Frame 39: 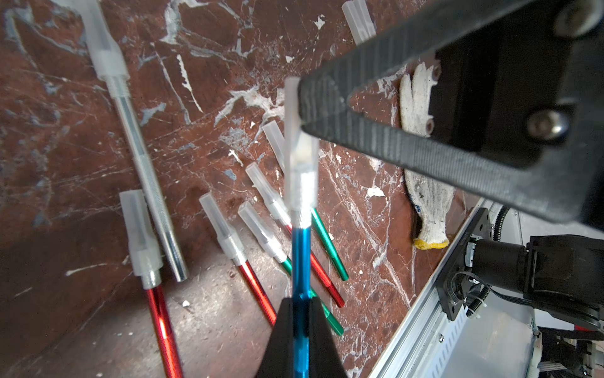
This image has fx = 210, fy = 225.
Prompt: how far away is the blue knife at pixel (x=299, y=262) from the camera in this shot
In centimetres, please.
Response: 8.1 cm

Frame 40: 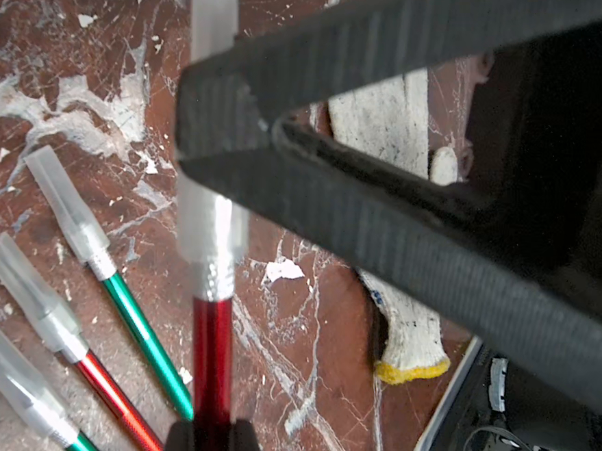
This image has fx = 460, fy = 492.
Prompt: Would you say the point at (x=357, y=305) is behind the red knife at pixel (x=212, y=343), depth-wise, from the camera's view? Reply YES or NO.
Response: YES

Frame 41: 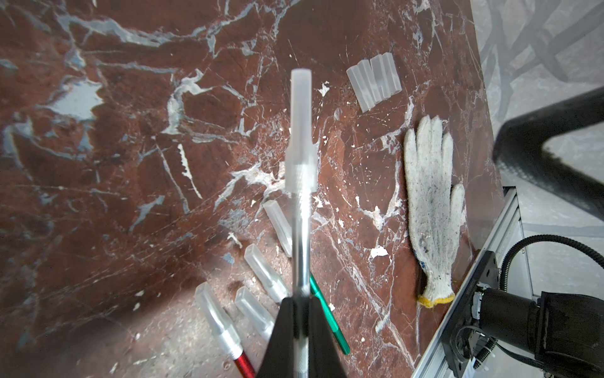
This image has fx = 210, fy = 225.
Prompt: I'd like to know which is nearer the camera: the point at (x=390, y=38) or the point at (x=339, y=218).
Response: The point at (x=339, y=218)

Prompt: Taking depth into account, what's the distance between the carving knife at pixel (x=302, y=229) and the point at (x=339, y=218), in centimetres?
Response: 11.3 cm

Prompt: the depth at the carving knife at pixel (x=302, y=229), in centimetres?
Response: 8.3 cm

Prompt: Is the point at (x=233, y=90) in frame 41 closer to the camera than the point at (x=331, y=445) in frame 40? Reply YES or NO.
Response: YES

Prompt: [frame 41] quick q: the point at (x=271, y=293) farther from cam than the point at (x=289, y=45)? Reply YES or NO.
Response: NO

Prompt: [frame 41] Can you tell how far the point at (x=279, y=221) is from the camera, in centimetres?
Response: 14.7 cm

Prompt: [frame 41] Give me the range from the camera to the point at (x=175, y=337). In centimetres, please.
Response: 12.0 cm

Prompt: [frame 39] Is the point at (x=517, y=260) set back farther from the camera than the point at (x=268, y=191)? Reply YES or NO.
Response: YES

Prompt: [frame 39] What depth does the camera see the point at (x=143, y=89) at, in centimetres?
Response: 11.5 cm

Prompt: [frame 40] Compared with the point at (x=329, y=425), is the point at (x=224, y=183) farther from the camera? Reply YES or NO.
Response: NO

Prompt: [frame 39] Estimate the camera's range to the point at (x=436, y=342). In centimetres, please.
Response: 29.2 cm

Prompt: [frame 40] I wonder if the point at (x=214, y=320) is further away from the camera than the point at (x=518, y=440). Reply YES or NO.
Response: NO

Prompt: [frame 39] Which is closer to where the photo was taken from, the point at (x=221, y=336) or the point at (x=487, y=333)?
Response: The point at (x=221, y=336)

